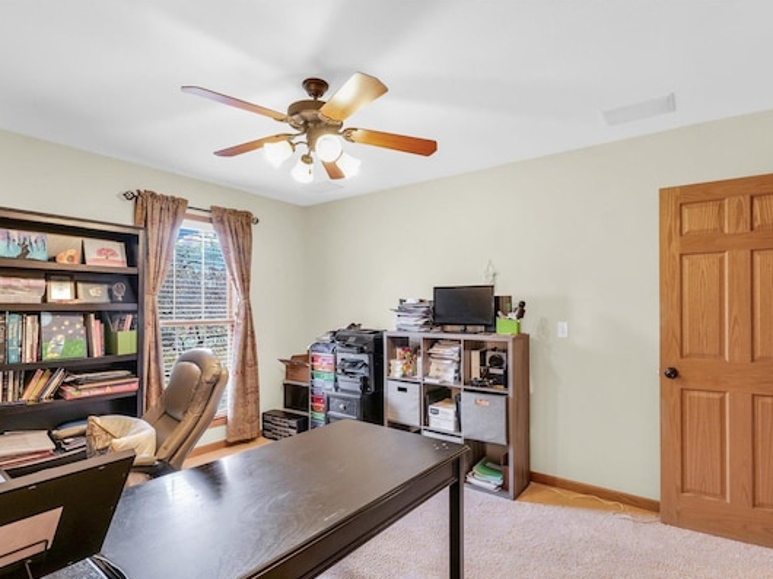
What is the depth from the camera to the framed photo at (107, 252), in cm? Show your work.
Edges: (83, 251), (126, 254)
True span across the line of sight ≈ 31.1 cm
Apparent span = √((126 - 83)² + (254 - 251)²) = 43 px
Focal length ≈ 430 px
Distance from the camera = focal length × true span / apparent span = 430 × 31.1 / 43 = 311.0 cm
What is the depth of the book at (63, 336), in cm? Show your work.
Edges: (63, 313), (63, 359)
True span across the line of sight ≈ 30.8 cm
Apparent span = 359 - 313 = 46 px
Distance from the camera = focal length × true span / apparent span = 430 × 30.8 / 46 = 287.9 cm
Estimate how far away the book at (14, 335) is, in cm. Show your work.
Edges: (14, 313), (14, 363)
True span across the line of sight ≈ 30.3 cm
Apparent span = 363 - 313 = 50 px
Distance from the camera = focal length × true span / apparent span = 430 × 30.3 / 50 = 260.6 cm
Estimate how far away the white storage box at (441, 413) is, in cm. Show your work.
Edges: (447, 398), (447, 432)
True span across the line of sight ≈ 27.0 cm
Apparent span = 432 - 398 = 34 px
Distance from the camera = focal length × true span / apparent span = 430 × 27.0 / 34 = 341.5 cm
